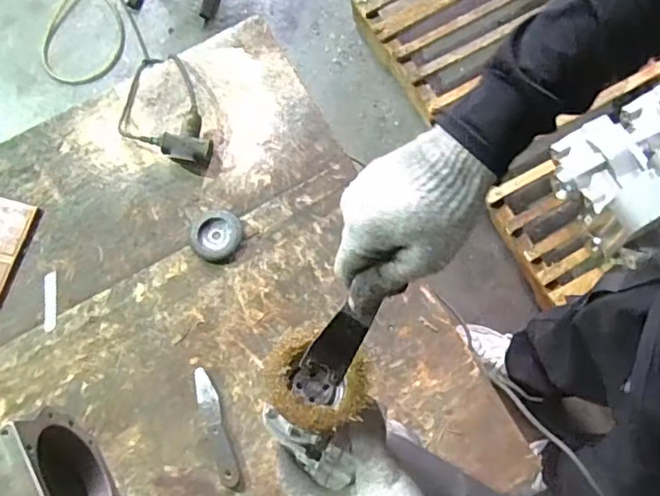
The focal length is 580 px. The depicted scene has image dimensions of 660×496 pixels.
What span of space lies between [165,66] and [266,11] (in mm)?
778

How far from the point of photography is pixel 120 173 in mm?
1050

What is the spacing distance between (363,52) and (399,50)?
16.7 cm

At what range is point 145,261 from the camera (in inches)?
39.25

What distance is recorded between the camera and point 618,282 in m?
0.662

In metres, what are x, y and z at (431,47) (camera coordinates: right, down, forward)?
(0.275, -0.545, 1.569)

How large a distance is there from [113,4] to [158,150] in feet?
3.390

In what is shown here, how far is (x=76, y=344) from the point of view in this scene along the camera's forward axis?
957 mm

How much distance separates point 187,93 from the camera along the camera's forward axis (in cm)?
107.9

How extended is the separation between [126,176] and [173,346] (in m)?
0.327

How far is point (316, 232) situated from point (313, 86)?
2.728 feet

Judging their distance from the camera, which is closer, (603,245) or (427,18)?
(603,245)

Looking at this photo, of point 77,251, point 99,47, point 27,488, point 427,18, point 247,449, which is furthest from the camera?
point 99,47

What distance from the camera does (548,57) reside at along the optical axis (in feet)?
1.125

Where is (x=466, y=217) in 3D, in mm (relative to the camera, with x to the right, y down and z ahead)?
(85, -19, 361)

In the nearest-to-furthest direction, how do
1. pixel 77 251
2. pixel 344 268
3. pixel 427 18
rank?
pixel 344 268 < pixel 77 251 < pixel 427 18

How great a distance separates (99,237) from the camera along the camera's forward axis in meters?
1.010

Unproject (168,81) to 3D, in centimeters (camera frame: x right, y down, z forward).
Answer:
(-30.4, -31.5, 109.8)

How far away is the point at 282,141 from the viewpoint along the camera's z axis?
40.78 inches

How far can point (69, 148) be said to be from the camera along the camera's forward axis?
1073mm

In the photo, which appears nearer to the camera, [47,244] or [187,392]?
[187,392]

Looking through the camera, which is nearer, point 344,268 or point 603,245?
point 344,268

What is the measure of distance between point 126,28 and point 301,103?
1006 millimetres
